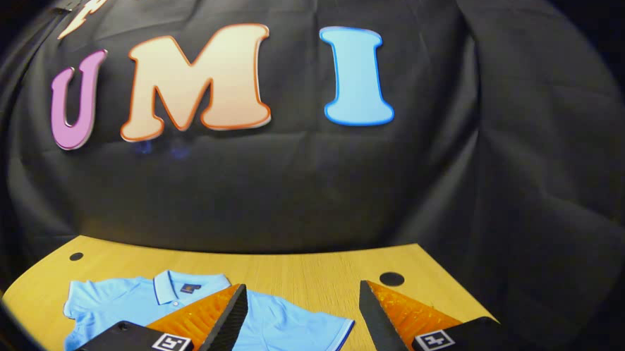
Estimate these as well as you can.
range to pixel 359,205: 526mm
Euclidean distance pixel 268,31 to pixel 359,205: 524mm
pixel 178,138 observed depth: 417mm
pixel 268,31-to-pixel 475,258 depth gap: 177mm
depth at pixel 347,173: 498mm
estimated depth of pixel 453,308: 286mm
pixel 233,145 depth from viewpoint: 442mm
Euclidean distance pixel 178,138 to pixel 453,308: 678mm
